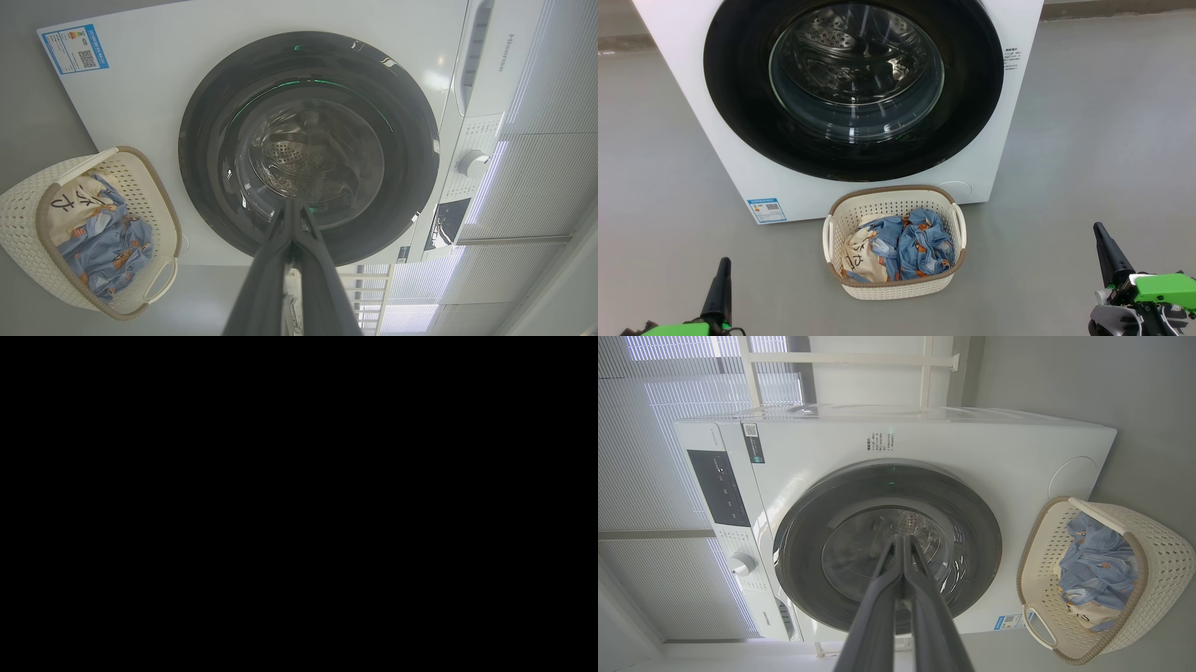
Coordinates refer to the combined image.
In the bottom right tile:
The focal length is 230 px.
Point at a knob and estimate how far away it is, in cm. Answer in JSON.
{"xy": [740, 564], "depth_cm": 49.6}
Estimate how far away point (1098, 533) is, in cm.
39.1
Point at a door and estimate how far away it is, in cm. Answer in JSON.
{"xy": [981, 542], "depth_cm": 47.5}
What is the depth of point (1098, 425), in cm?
45.2
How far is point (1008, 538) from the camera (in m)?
0.526
